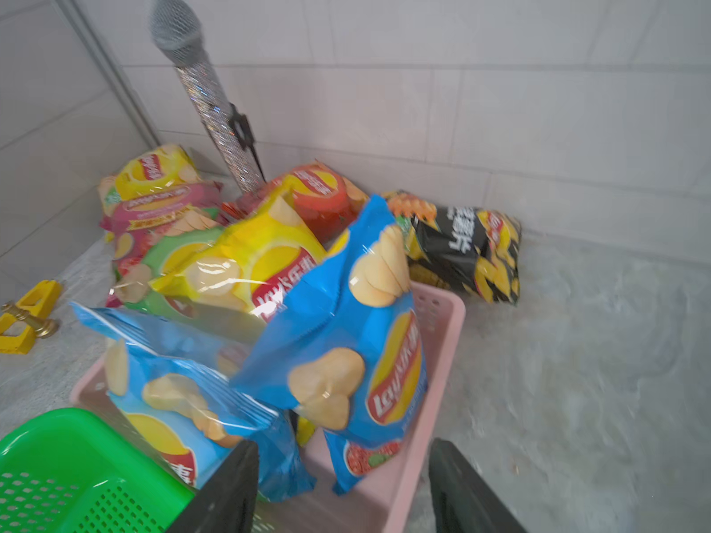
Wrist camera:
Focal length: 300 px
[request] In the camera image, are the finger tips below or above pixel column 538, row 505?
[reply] In the camera image, the finger tips are above pixel column 538, row 505.
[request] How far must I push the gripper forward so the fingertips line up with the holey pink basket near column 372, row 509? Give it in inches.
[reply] 4 inches in the pointing direction.
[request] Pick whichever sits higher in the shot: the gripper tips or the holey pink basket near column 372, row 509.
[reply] In the shot, the gripper tips appear higher than the holey pink basket near column 372, row 509.
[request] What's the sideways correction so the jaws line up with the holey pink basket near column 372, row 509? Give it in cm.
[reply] Approximately 3 centimeters to the right.
